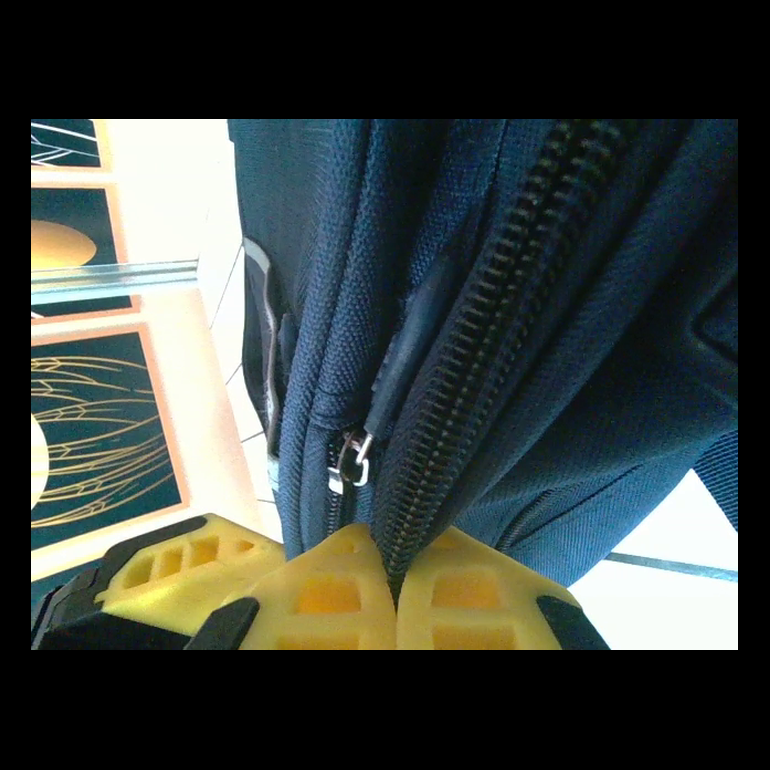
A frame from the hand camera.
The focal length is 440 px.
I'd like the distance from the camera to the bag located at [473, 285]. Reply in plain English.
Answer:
I'd estimate 5.6 centimetres.
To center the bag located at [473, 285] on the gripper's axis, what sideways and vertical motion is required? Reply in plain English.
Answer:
The move is 0.9 centimetres to the right and 5.9 centimetres up.
